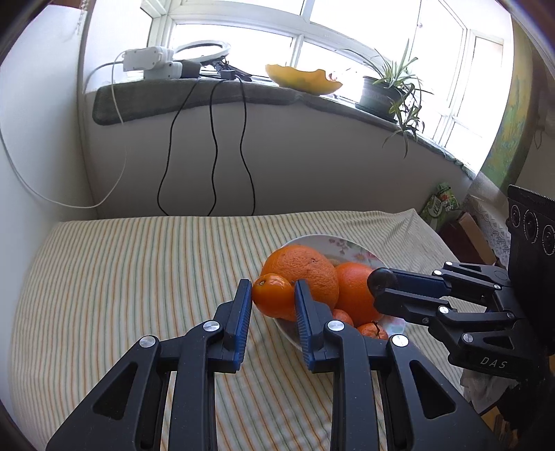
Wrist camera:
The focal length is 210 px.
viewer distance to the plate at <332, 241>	11.3 in
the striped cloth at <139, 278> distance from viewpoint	8.3 in
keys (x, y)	not in frame
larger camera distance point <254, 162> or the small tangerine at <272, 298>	point <254, 162>
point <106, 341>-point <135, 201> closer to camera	point <106, 341>
